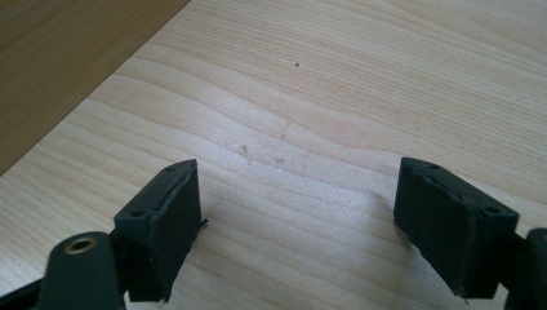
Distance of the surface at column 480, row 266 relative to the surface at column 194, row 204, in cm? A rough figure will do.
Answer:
7
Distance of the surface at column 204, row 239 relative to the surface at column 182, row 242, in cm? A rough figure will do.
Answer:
3
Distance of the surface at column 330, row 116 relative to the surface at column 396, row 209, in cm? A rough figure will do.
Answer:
5
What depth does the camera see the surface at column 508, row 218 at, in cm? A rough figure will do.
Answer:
6
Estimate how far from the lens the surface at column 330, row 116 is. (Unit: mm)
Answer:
127
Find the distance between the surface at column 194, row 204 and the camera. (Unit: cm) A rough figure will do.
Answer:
8
